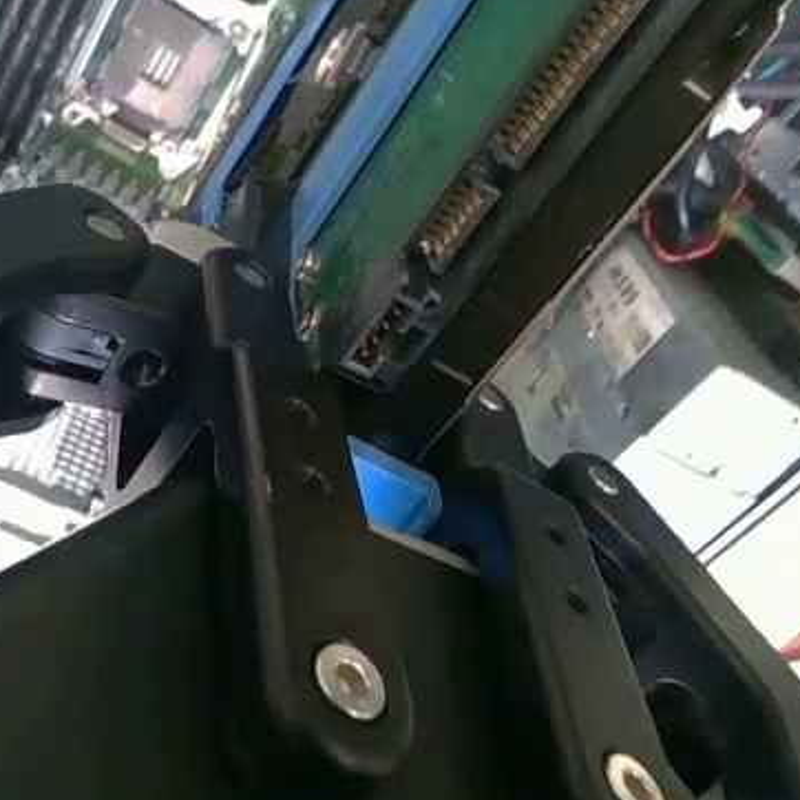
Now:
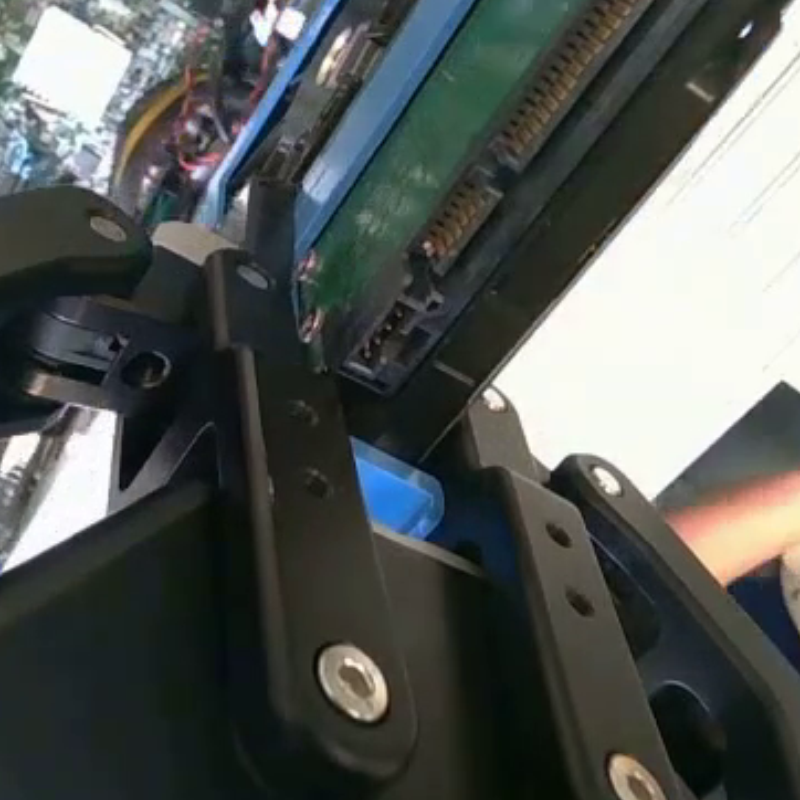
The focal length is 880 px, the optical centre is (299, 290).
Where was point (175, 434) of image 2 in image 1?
on the gripper
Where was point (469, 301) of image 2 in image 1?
moved
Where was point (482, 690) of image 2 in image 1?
on the gripper
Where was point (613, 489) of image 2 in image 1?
on the gripper
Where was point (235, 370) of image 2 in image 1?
on the gripper
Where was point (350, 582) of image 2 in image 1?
on the gripper
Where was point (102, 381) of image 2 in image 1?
on the gripper
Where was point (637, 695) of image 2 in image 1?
on the gripper
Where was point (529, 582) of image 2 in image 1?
on the gripper
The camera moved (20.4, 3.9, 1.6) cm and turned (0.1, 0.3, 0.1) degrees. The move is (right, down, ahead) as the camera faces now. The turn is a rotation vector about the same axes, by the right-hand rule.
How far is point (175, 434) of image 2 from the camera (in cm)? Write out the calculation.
In image 1: it moves with the camera, so can't triangulate
Estimated depth ≈ 10.3 cm
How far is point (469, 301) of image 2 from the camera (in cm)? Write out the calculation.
In image 1: it moved, so can't triangulate
Estimated depth ≈ 11.1 cm
